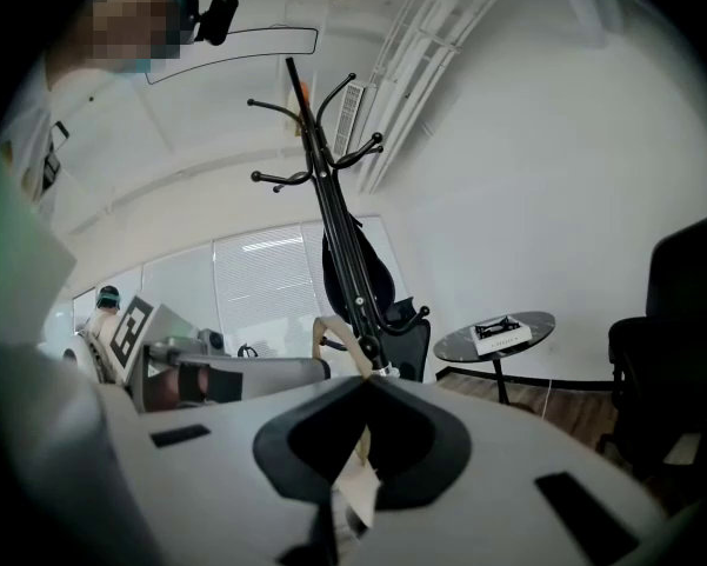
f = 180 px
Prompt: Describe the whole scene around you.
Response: You are in a white-walled room with a wood-look floor, pipes overhead and windows with blinds at the back. A black coat rack with curved hooks rises in the middle, with a small round table holding a white box to its right and a black chair at the right edge. A person with a blurred face is at the upper left, another person is farther back on the left, and pale gripper parts fill the foreground.

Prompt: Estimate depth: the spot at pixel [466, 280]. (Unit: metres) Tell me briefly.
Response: 1.59 m from the camera.

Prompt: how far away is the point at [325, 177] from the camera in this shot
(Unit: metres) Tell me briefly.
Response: 0.30 m, roughly.

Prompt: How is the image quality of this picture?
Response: It is a fisheye view with strong distortion, dark corners and some blur near the edges.

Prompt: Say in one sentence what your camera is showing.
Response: It shows a wide, distorted view of a white-walled room with a black coat rack, a small round table, a black chair and people at the left, with parts of a gripper in the foreground.

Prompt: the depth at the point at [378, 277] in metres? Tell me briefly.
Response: Looks like 0.36 m.

